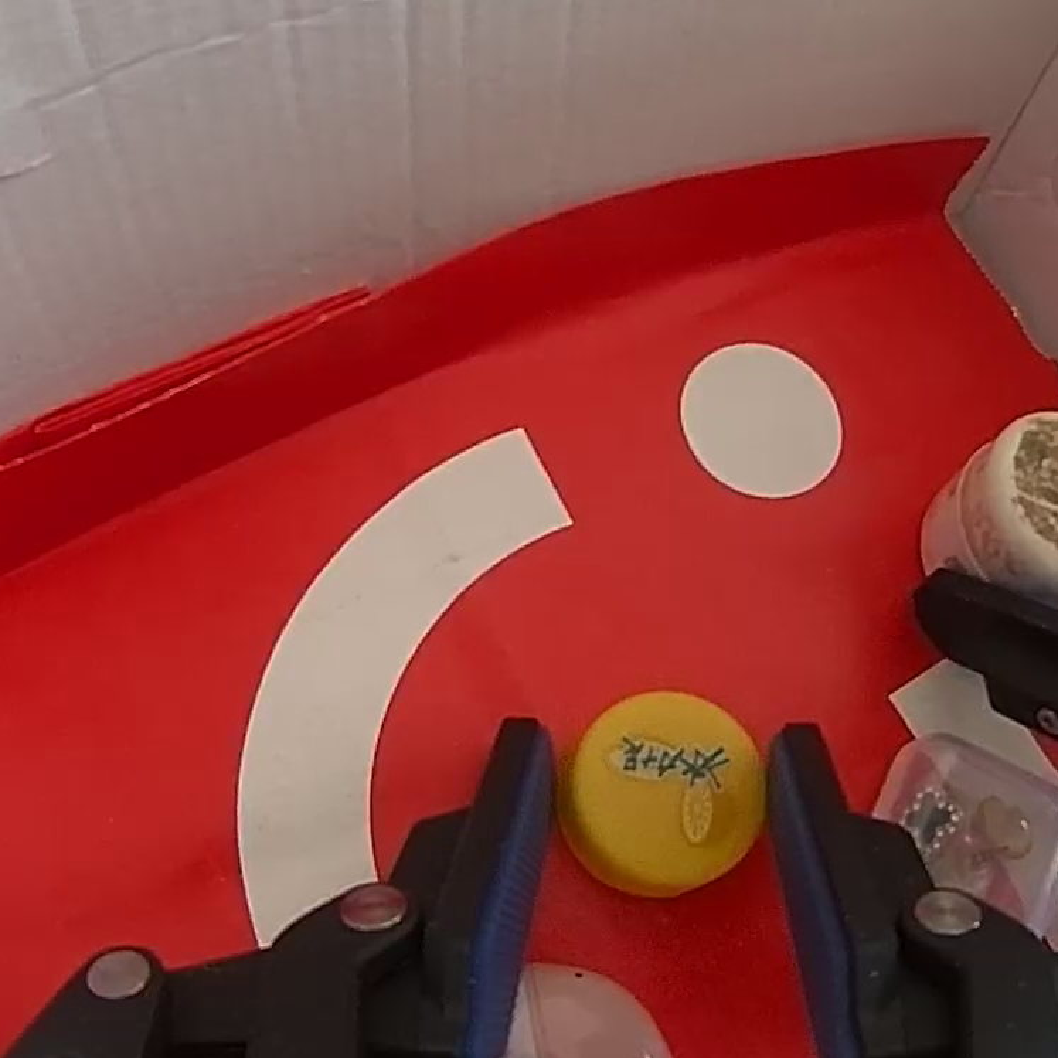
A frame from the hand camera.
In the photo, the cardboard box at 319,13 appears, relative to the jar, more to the left.
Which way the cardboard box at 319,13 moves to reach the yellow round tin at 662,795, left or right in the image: right.
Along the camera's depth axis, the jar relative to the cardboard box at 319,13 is farther.
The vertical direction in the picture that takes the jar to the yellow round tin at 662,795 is down.
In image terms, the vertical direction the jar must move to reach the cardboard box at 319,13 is up.
